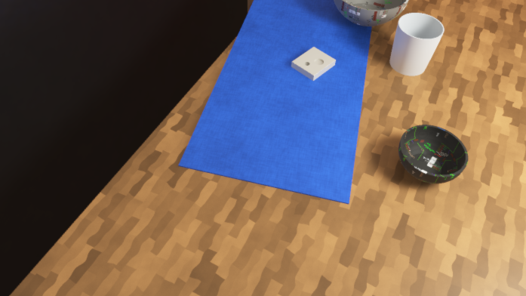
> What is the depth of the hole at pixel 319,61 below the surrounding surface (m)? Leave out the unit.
0.005
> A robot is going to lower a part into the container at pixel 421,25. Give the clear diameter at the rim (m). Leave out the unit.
0.078
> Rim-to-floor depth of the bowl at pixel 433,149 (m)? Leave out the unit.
0.042
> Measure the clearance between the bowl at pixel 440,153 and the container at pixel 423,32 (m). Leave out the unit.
0.162
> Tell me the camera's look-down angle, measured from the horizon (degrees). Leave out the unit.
52
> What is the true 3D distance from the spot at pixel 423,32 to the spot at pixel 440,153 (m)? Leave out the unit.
0.263
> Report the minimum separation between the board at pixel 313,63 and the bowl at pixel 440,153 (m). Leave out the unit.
0.204
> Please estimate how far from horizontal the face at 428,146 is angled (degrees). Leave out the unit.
46
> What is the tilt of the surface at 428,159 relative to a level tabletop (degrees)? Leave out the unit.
0
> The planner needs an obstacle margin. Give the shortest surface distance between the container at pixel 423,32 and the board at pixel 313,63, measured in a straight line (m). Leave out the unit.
0.109
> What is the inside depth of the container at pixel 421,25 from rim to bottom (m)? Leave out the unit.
0.086
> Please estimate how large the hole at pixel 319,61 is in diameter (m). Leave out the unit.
0.019
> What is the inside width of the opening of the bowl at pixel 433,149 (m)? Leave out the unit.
0.093
